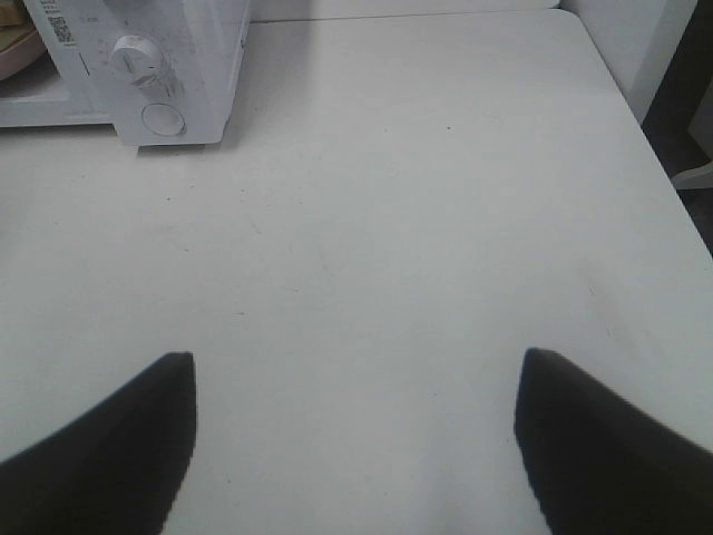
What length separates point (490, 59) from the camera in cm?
62.0

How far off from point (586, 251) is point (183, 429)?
396 mm

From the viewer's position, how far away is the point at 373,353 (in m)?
0.387

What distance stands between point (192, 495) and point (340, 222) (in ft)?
0.762

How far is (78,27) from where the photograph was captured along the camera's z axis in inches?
16.90

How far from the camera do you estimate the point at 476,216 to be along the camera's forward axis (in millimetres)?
469

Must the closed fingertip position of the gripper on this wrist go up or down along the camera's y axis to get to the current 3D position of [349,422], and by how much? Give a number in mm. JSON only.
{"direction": "down", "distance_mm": 82}

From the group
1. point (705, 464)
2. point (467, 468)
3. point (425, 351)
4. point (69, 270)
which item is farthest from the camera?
point (69, 270)

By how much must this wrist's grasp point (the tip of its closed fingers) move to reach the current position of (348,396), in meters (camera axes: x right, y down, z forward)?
(-0.006, 0.068, 0.248)

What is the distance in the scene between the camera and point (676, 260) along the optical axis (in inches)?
17.03

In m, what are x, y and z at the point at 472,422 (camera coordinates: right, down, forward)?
(0.074, 0.112, 0.354)

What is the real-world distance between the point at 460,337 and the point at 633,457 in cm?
32.0

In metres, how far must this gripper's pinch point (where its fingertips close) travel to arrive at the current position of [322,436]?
0.249

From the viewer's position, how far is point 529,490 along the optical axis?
32.6 cm

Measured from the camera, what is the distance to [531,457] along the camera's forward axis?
113 mm

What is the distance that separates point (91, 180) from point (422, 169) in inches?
11.98

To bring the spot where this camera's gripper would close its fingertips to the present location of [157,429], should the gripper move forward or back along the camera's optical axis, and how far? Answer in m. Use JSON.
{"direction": "back", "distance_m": 0.023}

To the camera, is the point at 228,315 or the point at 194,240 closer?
the point at 228,315

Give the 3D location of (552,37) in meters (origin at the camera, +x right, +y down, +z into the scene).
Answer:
(0.225, -0.239, 0.646)

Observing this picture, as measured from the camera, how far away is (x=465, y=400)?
0.363 metres

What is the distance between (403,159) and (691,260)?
0.248 m

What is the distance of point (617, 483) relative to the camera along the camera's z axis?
8.2 centimetres

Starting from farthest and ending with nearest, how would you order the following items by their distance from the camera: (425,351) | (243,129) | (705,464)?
(243,129)
(425,351)
(705,464)

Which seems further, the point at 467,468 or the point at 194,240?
the point at 194,240

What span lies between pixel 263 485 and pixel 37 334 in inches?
8.18

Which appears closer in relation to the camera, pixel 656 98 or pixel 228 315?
pixel 228 315

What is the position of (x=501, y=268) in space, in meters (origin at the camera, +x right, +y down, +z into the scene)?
(0.113, 0.018, 0.433)
